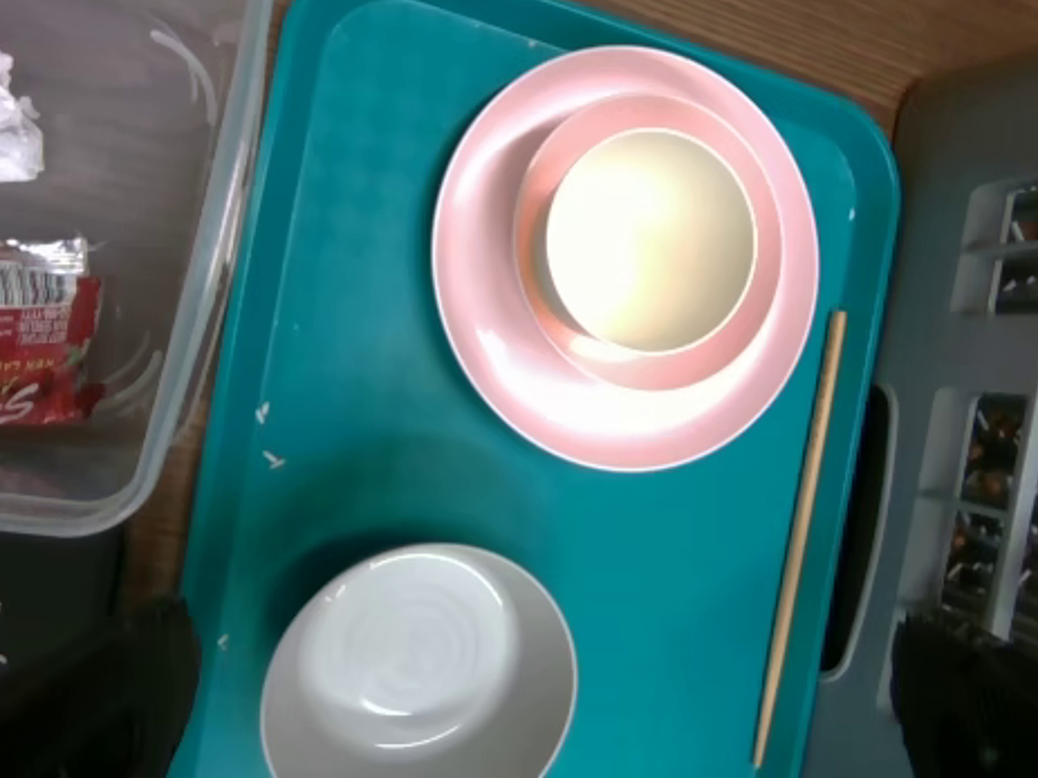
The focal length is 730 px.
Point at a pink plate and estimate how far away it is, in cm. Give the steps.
Location: (608, 427)
Opposite edges: (625, 48), (625, 469)
Apparent size = 469 - 48 = 421 px
Physical size: about 18.7 cm
Depth = focal length * physical size / apparent size = 730 * 18.7 / 421 = 32.4 cm
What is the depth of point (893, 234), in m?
0.372
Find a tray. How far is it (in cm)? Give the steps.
Location: (653, 550)
Opposite edges: (220, 356), (849, 467)
Apparent size = sqrt((849 - 220)^2 + (467 - 356)^2) = 639 px
Physical size: about 30.4 cm
Depth = focal length * physical size / apparent size = 730 * 30.4 / 639 = 34.7 cm
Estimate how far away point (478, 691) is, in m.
0.325
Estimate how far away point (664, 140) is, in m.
0.244
